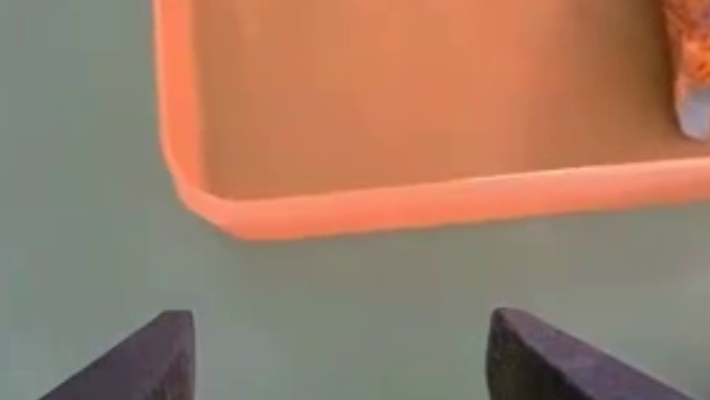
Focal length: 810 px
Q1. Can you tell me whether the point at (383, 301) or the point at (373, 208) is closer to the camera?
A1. The point at (373, 208), I think.

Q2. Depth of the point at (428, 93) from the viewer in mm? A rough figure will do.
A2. About 286 mm from the camera.

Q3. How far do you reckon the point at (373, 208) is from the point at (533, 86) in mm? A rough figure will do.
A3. My estimate is 105 mm.

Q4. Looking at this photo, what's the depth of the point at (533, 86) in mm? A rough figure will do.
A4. It's 292 mm away.

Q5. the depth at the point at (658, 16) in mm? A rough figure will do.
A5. 308 mm.

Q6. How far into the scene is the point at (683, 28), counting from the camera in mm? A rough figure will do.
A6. It's roughly 279 mm from the lens.

